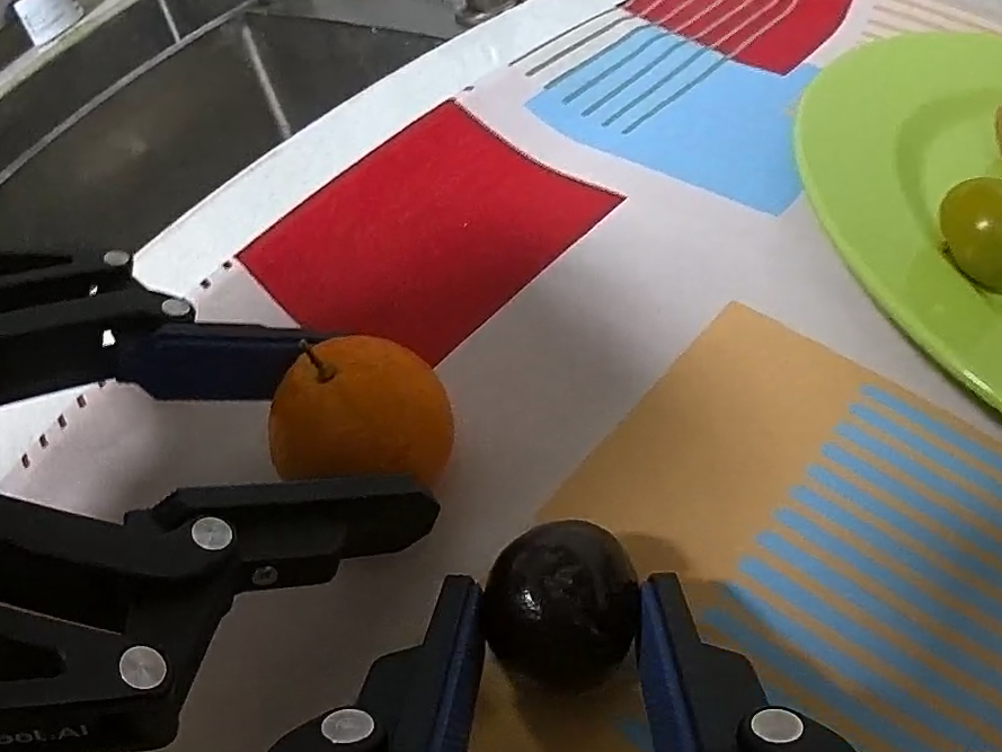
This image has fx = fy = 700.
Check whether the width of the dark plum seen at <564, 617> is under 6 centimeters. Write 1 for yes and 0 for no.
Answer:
1
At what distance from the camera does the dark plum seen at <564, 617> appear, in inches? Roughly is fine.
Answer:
4 inches
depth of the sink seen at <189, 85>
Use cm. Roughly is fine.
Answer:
42 centimeters
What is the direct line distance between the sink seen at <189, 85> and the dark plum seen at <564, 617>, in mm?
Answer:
500 millimeters
